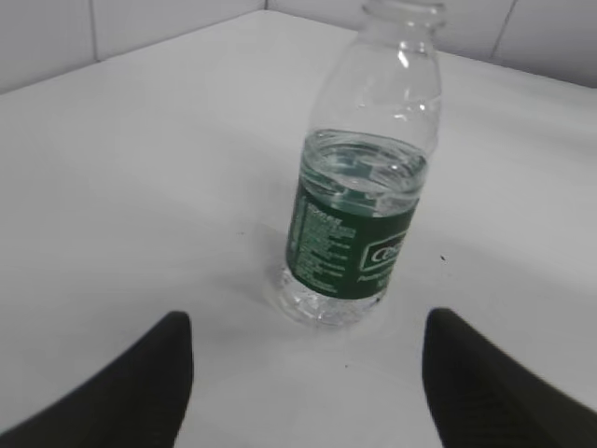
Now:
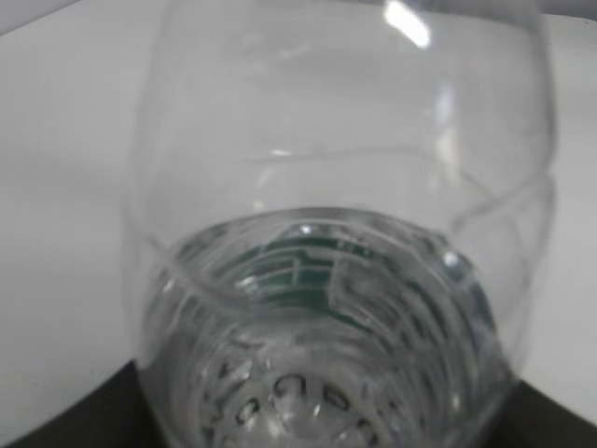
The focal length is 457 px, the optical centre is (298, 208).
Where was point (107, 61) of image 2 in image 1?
[238, 68]
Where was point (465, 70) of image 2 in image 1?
[497, 113]
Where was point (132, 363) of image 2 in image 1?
on the gripper
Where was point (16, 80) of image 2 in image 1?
[180, 72]
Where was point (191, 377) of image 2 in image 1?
on the gripper
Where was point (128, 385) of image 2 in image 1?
on the gripper
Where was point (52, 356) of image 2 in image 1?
[215, 211]
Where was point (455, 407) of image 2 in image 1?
on the gripper
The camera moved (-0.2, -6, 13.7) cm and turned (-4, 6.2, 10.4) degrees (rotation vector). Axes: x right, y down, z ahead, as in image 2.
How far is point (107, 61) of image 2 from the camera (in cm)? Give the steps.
Match in image 1: (238, 68)
Lens distortion: small
Corrected for the turn = (238, 68) rotated by (4, -6.2, -10.4) degrees = (156, 47)
Parallax in x = 156 - 107 = 49 px
Pixels from centre = 156 - 298 = -142 px
Depth = (focal length * move right - pixels from centre * move ahead) / parallax = (457 * (-0.2) - (-142) * 13.7) / 49 = (-91.4 - (-1945.4)) / 49 = 1854 / 49 = 37.8 cm
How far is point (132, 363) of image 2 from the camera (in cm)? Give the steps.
Match in image 1: it moves with the camera, so can't triangulate
Depth by eye ≈ 9.2 cm
